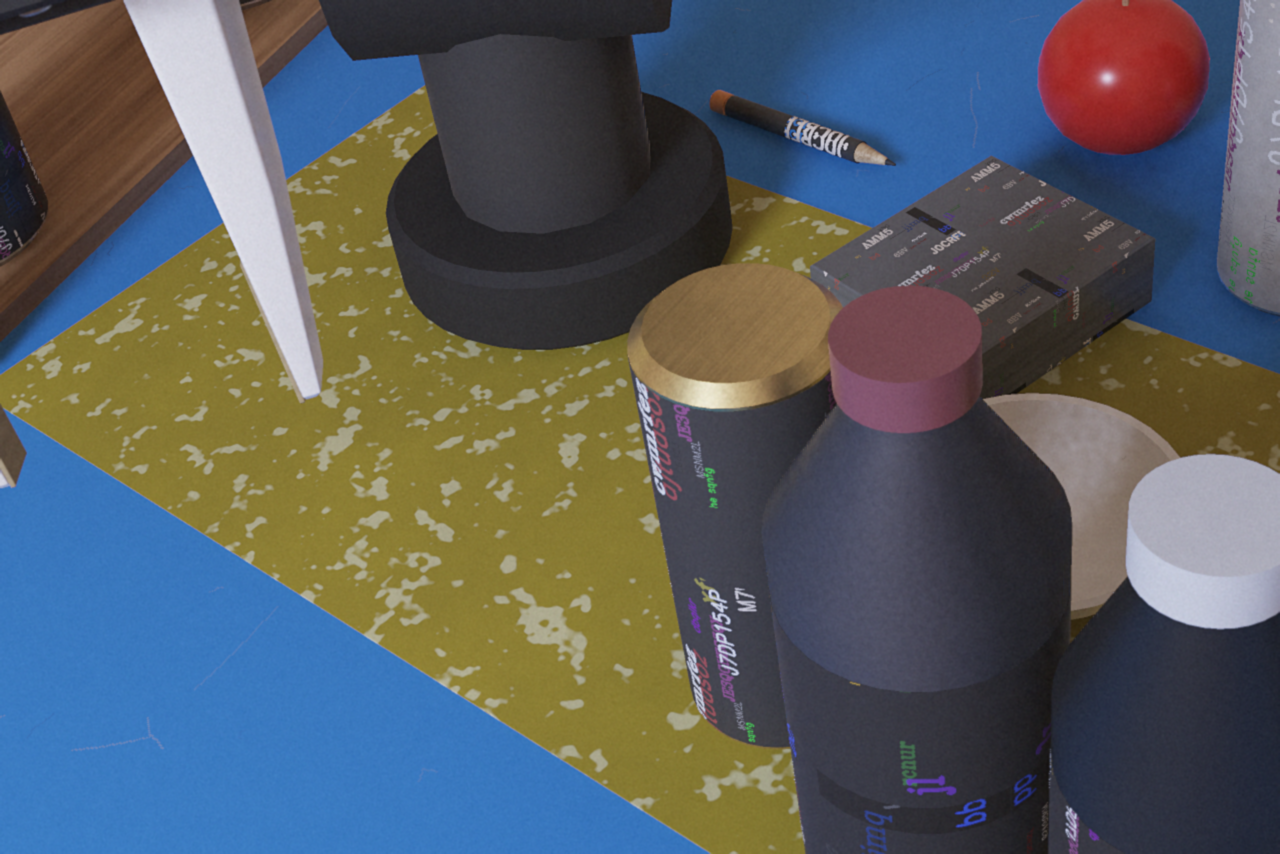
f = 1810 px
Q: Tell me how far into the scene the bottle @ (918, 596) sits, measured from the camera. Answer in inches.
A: The bottle @ (918, 596) sits about 14.4 inches away.
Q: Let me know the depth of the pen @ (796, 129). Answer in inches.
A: 28.2 inches.
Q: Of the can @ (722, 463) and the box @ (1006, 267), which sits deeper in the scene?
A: I'd go with the box.
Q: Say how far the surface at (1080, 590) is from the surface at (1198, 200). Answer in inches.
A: Straight line: 8.0 inches.
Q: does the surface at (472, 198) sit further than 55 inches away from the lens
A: Nope
